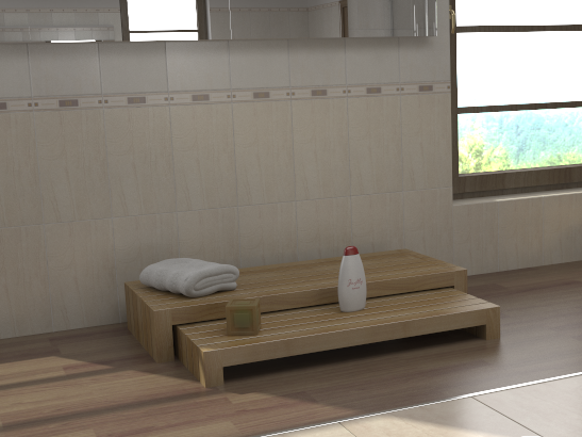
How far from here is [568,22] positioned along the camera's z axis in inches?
213

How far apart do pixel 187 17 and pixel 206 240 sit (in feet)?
3.46

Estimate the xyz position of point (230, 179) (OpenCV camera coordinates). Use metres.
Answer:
(-0.29, -0.19, 4.63)

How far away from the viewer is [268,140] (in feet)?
15.3

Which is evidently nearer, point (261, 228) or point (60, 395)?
point (60, 395)

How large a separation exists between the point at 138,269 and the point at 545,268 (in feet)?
7.50

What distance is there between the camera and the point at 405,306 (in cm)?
399

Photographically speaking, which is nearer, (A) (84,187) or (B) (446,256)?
(A) (84,187)

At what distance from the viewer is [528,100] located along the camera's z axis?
5.39m

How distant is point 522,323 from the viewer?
13.6 ft

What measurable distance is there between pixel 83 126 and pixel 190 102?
20.0 inches

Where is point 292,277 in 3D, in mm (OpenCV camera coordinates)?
(6, 269, 4304)

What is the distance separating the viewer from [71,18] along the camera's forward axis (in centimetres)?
421

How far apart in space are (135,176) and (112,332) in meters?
0.73

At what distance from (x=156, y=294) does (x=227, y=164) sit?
0.83m

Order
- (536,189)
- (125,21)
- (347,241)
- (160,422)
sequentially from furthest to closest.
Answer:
(536,189) → (347,241) → (125,21) → (160,422)

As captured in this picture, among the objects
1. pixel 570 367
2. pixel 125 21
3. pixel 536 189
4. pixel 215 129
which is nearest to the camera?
pixel 570 367

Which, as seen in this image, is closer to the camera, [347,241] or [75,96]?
[75,96]

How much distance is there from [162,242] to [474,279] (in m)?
1.70

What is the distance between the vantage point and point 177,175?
4.54 m

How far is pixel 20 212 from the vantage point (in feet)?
14.2

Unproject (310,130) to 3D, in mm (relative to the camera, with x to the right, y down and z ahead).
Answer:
(98, -440, 4745)

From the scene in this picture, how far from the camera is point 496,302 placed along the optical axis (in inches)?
179
